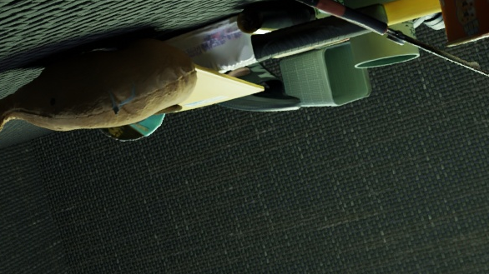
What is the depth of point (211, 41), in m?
0.973
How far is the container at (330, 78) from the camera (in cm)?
120.3
